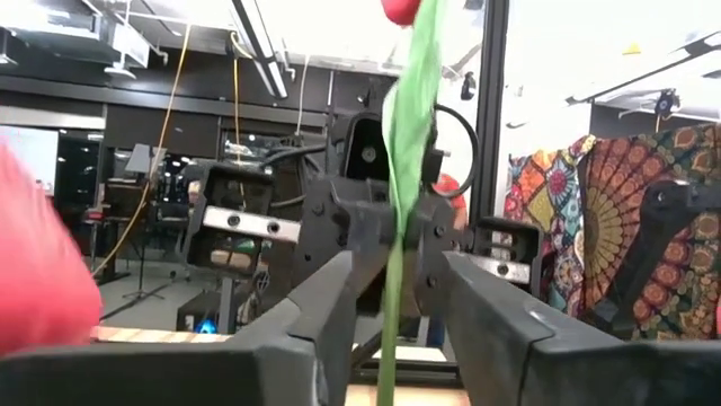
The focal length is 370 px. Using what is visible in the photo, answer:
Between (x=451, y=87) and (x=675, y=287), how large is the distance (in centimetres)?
379.0

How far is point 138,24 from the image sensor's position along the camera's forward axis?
4.012m

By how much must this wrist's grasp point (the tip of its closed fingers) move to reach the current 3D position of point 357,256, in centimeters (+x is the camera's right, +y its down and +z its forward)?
(-1.3, 0.0, 2.8)

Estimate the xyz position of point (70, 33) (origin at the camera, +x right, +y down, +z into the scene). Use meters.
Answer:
(-2.852, -1.681, 3.500)

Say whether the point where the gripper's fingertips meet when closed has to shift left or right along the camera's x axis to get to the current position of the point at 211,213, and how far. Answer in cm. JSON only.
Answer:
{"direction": "left", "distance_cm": 8.9}

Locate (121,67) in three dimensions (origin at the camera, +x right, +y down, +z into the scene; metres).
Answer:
(-2.790, -1.599, 4.137)

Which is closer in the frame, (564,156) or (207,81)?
(564,156)

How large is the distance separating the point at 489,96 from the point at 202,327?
1.967m

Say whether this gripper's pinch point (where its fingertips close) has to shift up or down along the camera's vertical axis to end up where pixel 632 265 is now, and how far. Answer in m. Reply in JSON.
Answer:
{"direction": "down", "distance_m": 0.082}

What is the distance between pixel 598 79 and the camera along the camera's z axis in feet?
10.527

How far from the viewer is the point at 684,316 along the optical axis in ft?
6.051

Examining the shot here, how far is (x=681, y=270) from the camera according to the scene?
6.179 ft

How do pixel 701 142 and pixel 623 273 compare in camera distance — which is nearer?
pixel 623 273

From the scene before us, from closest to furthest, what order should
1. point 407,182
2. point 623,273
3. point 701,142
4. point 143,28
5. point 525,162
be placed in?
point 407,182
point 623,273
point 701,142
point 525,162
point 143,28

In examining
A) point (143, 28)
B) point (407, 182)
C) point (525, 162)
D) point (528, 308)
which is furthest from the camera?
point (143, 28)

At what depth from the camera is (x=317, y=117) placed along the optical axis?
4.844 meters

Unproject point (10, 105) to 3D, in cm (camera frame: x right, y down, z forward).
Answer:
(-414.1, -118.4, 423.2)

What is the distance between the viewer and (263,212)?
19.8cm

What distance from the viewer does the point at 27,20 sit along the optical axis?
11.146 ft

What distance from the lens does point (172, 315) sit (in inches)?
126.88

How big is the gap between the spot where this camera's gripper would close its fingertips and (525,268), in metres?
0.117

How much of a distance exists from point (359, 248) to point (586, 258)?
2.756 m

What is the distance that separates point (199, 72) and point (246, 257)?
5084 millimetres

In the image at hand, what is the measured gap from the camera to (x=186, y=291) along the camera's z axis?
383.8 cm

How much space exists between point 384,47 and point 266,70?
1715 mm

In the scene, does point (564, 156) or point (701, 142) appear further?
point (564, 156)

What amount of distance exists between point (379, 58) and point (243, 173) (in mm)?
4906
